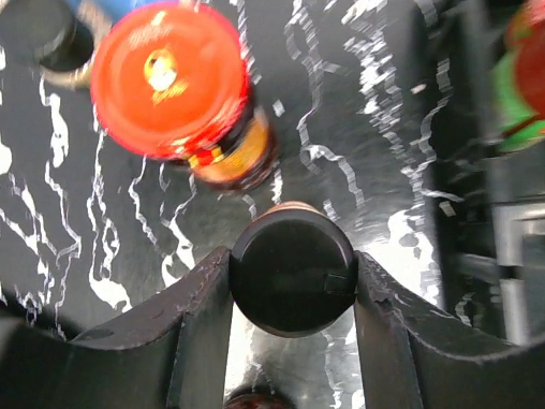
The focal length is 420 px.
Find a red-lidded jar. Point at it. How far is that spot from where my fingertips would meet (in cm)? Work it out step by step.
Where the fingertips would meet: at (297, 263), depth ≈ 14.9 cm
Red-lidded jar: at (174, 97), depth ≈ 16.9 cm
Forward = object depth − fingertip depth = 16.9 − 14.9 = 2.0 cm
Right of the fingertips ≈ -5.0 cm
Down from the fingertips ≈ -6.5 cm
Total distance = √(forward² + right² + down²) = √(2.0² + (-5.0)² + (-6.5)²) = 8.4 cm
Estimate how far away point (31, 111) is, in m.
0.316
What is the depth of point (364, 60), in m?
0.306
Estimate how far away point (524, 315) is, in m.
0.206
